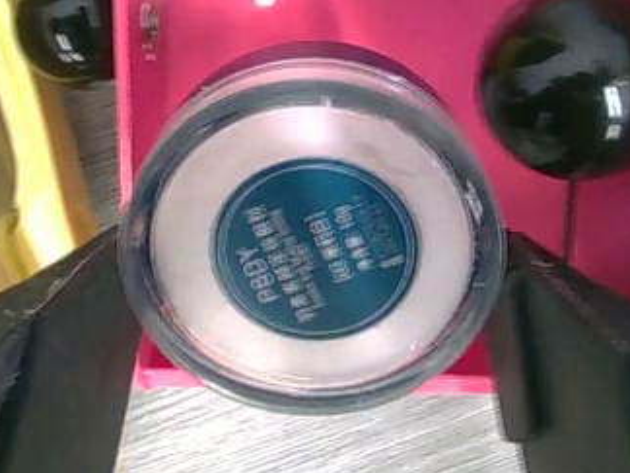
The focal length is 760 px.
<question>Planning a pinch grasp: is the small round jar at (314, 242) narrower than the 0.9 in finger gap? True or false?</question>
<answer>False.</answer>
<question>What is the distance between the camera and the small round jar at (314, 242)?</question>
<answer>Roughly 11.6 cm.</answer>
